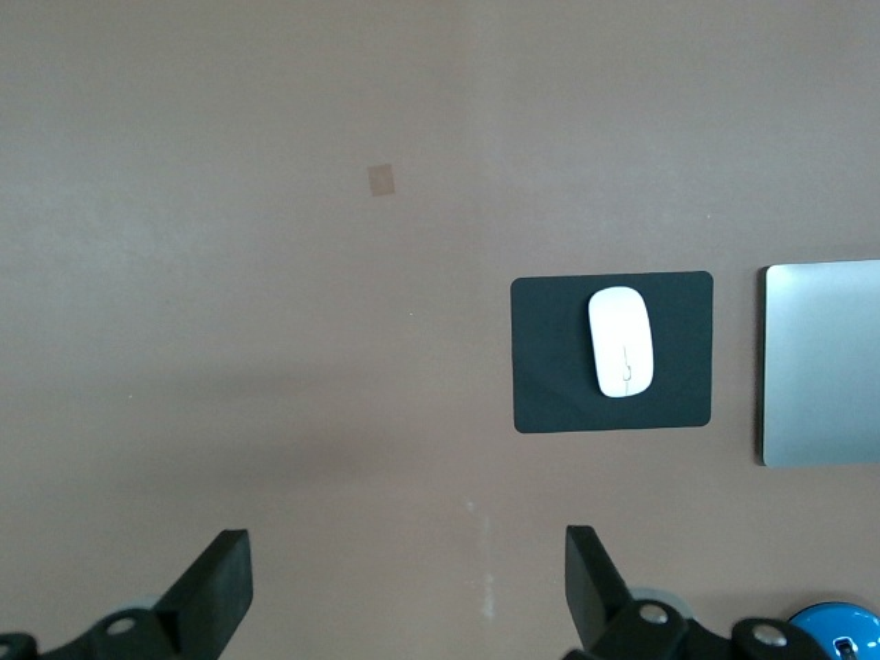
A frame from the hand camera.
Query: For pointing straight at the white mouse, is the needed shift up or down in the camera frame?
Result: up
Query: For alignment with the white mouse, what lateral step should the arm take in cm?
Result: right by 18.4 cm
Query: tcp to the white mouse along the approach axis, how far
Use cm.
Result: 37.2 cm
